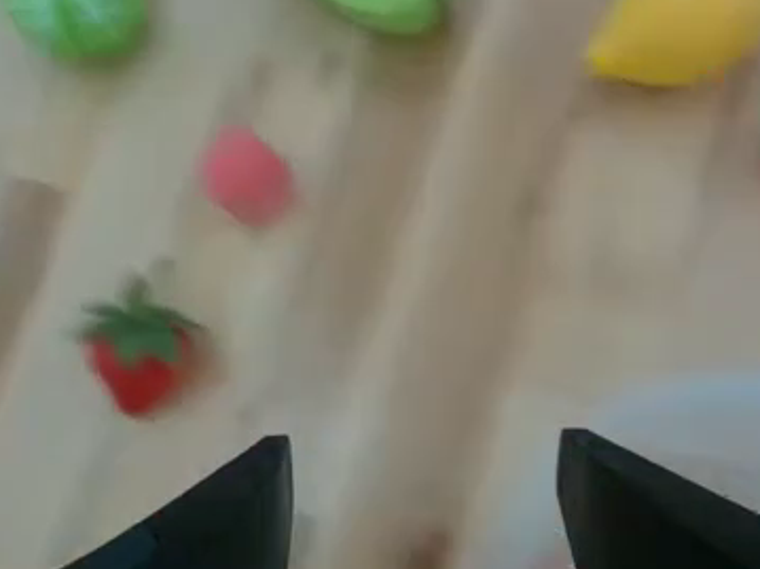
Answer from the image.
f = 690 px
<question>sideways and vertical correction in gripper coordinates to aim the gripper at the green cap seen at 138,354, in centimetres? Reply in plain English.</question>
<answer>The in-plane displacement from the gripper axis to the green cap seen at 138,354 amounts to 7.9 centimetres left and 2.1 centimetres down.</answer>
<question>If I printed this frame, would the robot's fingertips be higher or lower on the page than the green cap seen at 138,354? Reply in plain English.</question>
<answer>The robot's fingertips are lower in the frame.</answer>
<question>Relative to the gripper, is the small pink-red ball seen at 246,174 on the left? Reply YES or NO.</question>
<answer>YES.</answer>
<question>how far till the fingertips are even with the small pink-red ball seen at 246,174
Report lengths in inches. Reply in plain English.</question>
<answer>The approach-axis offset between the TCP and the small pink-red ball seen at 246,174 is 5.4 inches.</answer>
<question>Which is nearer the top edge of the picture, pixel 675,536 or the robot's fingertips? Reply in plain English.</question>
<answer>The robot's fingertips are nearer the top of the picture than pixel 675,536.</answer>
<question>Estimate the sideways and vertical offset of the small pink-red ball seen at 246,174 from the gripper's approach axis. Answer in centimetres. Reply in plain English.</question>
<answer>To center the small pink-red ball seen at 246,174 on the tool axis, the gripper moves 4.8 centimetres left and 3.0 centimetres up.</answer>
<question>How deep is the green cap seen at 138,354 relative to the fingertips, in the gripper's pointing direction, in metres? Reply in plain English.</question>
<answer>Along the gripper's pointing direction, the green cap seen at 138,354 lies ahead of the fingertips by 0.102 metres.</answer>
